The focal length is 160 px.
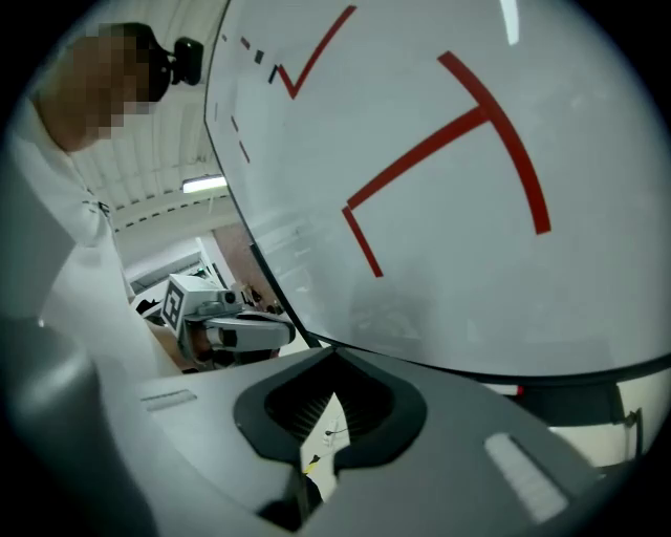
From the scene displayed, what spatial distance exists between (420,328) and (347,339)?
0.555 ft

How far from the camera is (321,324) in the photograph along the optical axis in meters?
0.350

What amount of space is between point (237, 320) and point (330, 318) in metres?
0.175

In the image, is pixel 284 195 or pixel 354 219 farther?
pixel 284 195

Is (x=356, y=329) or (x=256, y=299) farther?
(x=256, y=299)

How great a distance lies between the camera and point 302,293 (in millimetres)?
340

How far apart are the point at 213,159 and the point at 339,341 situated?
267.0cm

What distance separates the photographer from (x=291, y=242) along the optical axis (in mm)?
269

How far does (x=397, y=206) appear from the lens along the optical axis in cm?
11.7

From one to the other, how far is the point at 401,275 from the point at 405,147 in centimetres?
10.7

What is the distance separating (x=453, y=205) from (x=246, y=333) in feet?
0.704

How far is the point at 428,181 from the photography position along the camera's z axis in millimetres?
92

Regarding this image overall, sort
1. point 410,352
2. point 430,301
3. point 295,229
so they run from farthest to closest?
point 295,229
point 410,352
point 430,301

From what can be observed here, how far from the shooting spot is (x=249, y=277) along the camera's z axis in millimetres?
4633

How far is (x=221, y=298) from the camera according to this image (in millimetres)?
192

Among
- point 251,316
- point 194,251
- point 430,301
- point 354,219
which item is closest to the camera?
point 430,301

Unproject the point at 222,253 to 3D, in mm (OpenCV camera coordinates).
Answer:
(-4318, -532, 5257)

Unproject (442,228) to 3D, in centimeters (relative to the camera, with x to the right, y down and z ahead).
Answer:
(7.7, -2.8, 10.0)

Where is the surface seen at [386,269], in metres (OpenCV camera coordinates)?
(0.050, 0.002, 0.154)

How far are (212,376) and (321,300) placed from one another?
0.242 m

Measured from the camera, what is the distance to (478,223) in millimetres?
80

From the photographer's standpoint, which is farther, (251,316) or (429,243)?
(251,316)

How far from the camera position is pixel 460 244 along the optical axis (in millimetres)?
95
